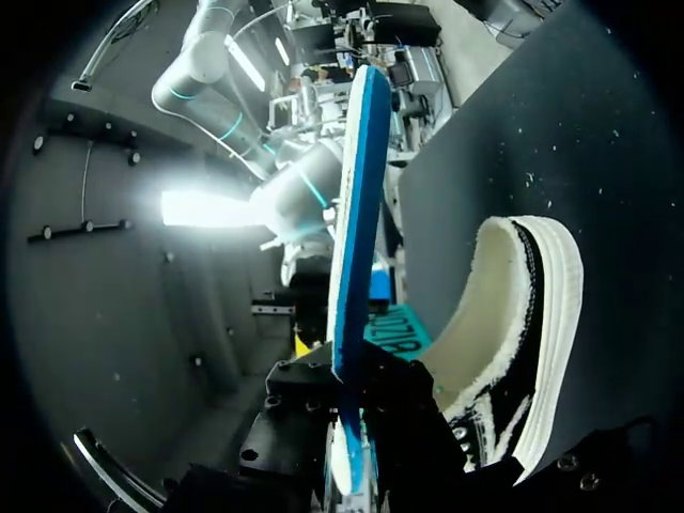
More than 50 centimetres between the camera and the point at (331, 190)?
No
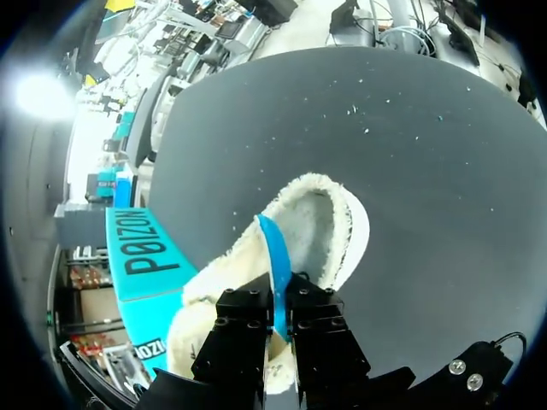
More than 300 centimetres between the camera and the point at (142, 104)?
No
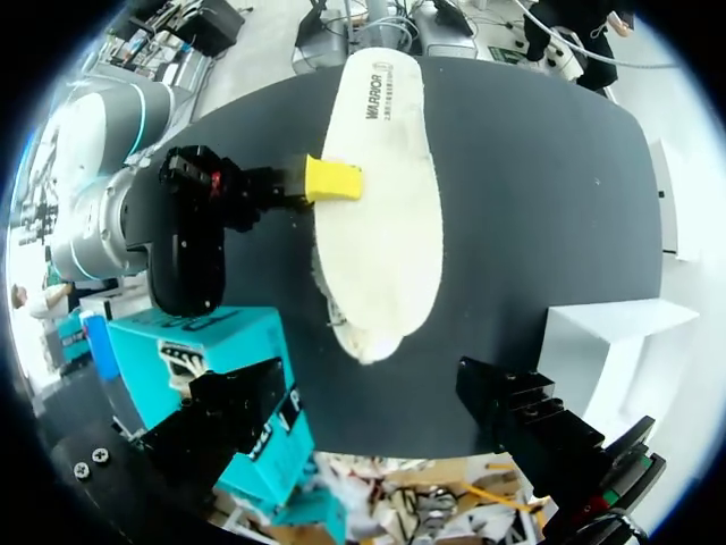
More than 7 centimetres between the camera and the insole @ (379, 203)?
Yes
